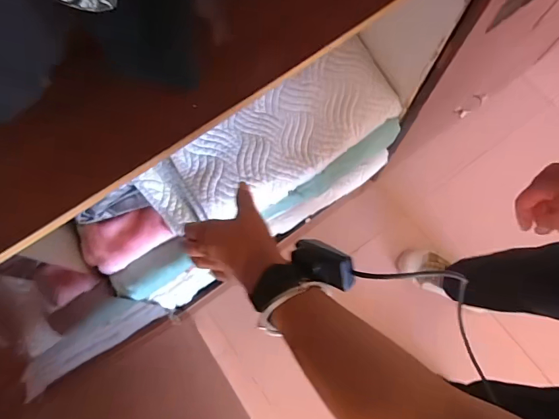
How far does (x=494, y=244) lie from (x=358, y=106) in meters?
0.679

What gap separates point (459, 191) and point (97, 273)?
38.03 inches

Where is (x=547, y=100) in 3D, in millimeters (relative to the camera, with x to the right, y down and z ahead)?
(841, -342, 1296)

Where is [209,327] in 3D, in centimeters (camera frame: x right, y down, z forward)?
(-17.6, 29.8, 104.6)

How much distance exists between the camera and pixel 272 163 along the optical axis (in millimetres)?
648

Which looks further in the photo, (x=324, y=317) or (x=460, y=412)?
(x=324, y=317)

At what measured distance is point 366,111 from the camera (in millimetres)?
685

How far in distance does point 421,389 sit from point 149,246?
0.474 meters

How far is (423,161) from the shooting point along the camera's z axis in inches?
47.40

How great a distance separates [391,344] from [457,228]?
94.2cm

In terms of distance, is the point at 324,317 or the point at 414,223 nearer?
the point at 324,317

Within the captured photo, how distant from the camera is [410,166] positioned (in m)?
1.205

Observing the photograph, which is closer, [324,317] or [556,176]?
[324,317]

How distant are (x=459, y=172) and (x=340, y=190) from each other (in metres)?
0.495

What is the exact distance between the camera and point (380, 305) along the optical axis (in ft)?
3.481

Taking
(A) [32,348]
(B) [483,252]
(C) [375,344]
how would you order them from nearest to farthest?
1. (C) [375,344]
2. (A) [32,348]
3. (B) [483,252]

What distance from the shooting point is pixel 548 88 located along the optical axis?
1288 mm

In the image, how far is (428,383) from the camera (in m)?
0.275

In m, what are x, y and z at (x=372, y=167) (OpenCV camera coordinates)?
(0.192, -0.087, 0.850)

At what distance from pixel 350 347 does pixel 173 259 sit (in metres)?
0.414

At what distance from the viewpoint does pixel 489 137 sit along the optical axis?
3.983 ft

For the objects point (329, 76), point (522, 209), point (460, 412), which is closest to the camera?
point (460, 412)

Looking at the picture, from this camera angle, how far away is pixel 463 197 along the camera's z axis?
116.4 cm
